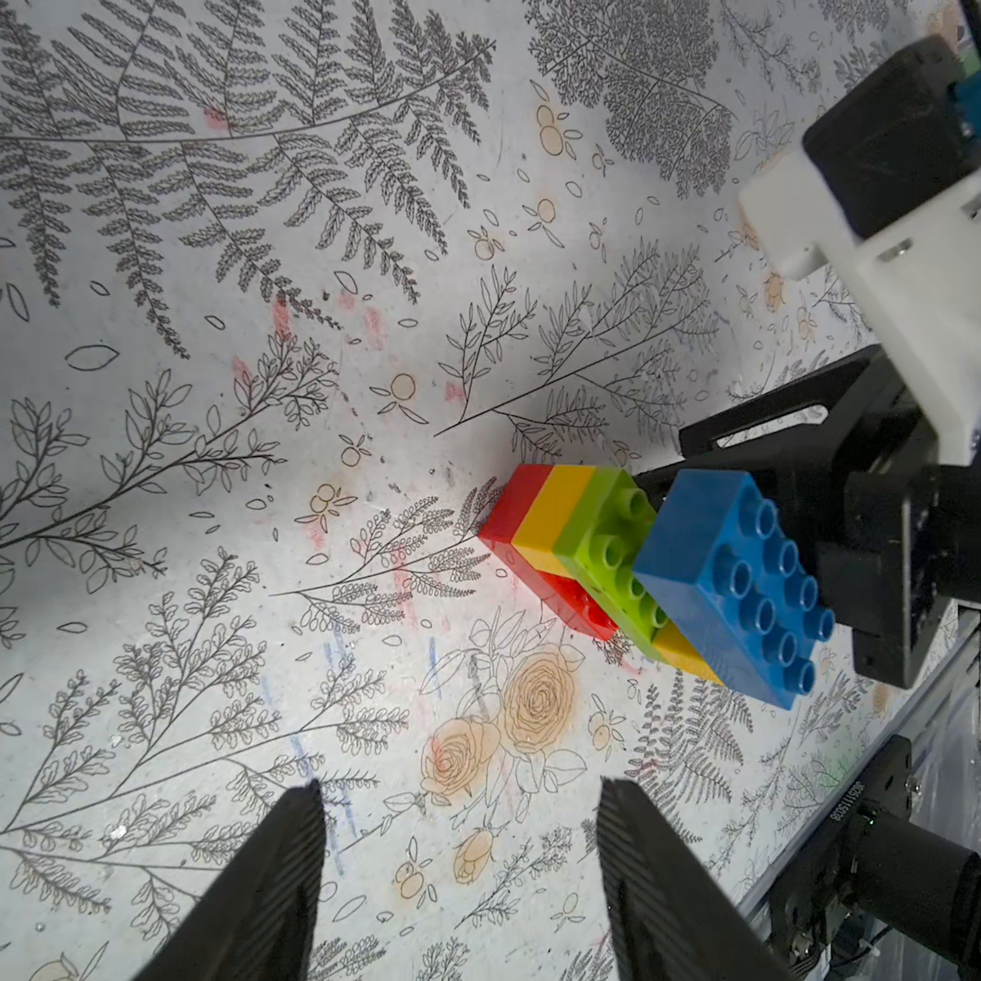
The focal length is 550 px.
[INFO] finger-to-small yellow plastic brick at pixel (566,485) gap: 10.5 cm
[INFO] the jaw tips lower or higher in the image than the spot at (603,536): lower
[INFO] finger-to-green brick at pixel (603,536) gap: 8.7 cm
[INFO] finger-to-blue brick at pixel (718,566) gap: 7.9 cm
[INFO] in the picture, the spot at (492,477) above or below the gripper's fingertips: above
